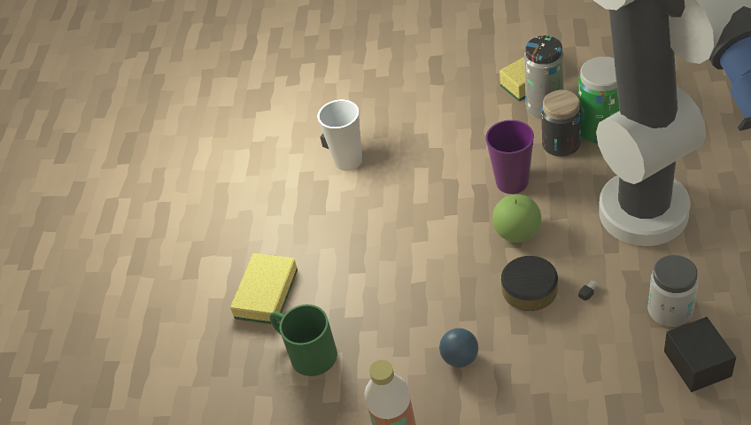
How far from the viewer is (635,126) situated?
1.45 m

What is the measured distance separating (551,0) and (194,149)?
76.1 cm

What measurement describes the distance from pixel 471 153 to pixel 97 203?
0.67 meters

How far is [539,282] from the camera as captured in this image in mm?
1530

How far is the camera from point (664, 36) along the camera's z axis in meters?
1.37

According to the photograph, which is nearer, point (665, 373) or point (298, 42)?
point (665, 373)

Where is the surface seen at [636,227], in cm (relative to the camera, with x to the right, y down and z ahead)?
(40.2, 2.3, 157.4)

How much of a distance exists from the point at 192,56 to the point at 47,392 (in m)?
0.79

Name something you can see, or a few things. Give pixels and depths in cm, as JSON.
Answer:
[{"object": "can", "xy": [530, 282], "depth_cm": 153.1}, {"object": "cup", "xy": [510, 164], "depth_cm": 163.6}]

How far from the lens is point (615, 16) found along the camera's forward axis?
1361 millimetres

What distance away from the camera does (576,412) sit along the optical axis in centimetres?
141.7

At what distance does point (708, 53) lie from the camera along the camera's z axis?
1.32 m

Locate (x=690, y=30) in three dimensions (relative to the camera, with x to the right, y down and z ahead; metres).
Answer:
(0.410, -0.237, 1.330)

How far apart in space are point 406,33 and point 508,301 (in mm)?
697

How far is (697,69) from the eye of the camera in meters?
1.84

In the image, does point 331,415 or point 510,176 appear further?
point 510,176

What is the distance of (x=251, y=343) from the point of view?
1571mm

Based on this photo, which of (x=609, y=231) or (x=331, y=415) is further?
(x=609, y=231)
